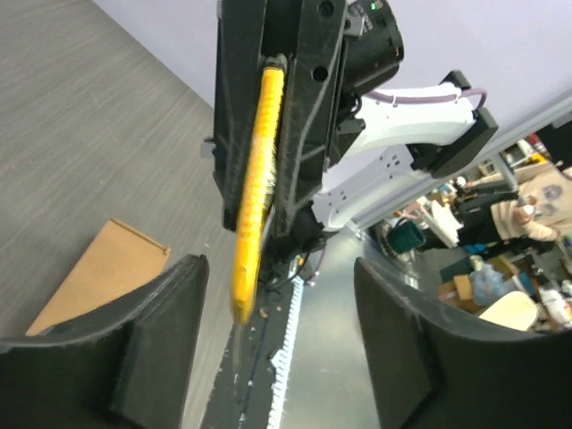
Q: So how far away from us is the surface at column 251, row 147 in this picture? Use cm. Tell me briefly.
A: Close to 14.0 centimetres.
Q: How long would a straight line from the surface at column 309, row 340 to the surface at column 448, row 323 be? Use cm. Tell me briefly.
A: Approximately 63.0 centimetres.
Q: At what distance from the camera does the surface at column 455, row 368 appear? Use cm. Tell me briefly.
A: Maybe 6.8 centimetres.
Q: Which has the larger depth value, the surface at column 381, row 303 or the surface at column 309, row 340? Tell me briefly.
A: The farther one is the surface at column 309, row 340.
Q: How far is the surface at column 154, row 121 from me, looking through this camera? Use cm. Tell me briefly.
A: Maybe 67.1 centimetres.
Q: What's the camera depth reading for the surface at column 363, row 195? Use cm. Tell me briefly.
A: Estimated at 56.8 centimetres.
